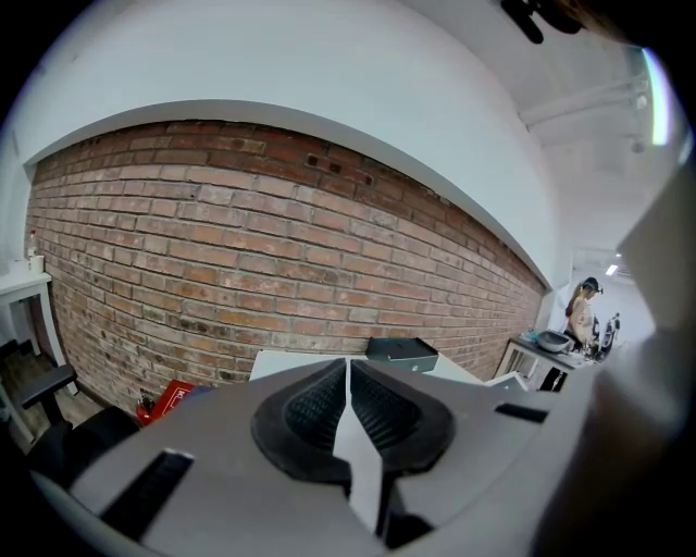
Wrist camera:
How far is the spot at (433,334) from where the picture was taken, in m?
0.728 m

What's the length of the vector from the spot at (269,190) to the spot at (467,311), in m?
1.076 m

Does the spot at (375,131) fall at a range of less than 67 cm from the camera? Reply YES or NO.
YES

